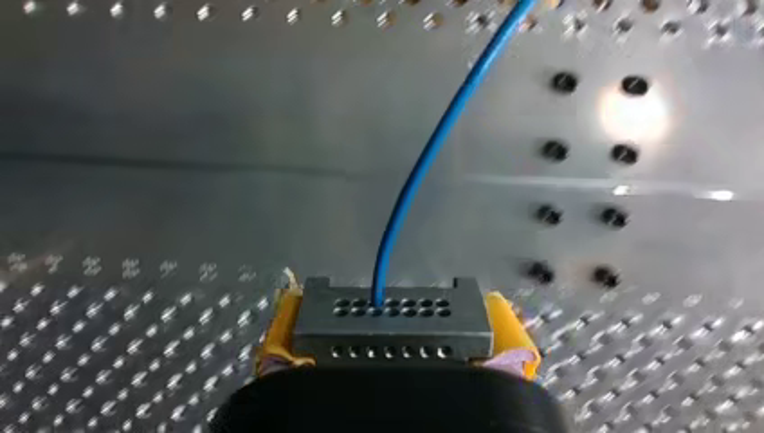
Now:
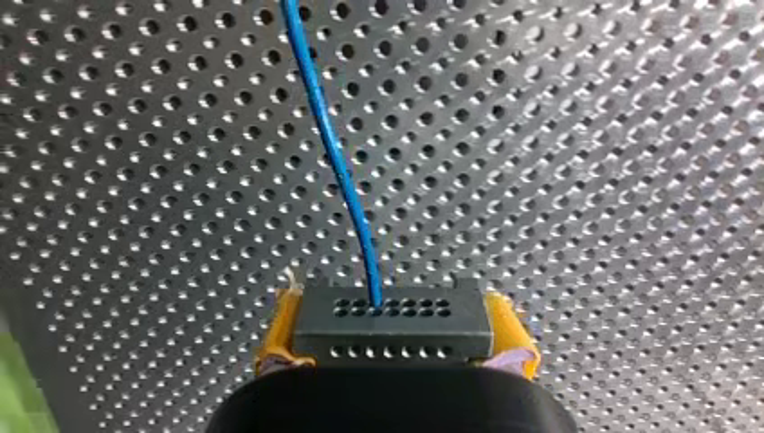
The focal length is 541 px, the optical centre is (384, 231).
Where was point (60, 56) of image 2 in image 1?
out of view
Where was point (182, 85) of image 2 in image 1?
out of view
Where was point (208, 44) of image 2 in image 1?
out of view
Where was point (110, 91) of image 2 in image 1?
out of view
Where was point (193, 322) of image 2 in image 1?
out of view
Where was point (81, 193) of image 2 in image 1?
out of view
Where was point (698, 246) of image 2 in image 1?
out of view
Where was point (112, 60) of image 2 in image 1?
out of view
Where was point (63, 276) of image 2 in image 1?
out of view
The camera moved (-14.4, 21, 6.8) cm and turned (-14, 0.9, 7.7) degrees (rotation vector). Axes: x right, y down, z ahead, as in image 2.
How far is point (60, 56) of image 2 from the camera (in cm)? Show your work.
Match in image 1: out of view, so can't triangulate
Estimated depth ≈ 29.1 cm
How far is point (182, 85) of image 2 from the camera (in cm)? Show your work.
Match in image 1: out of view, so can't triangulate
Estimated depth ≈ 30.1 cm
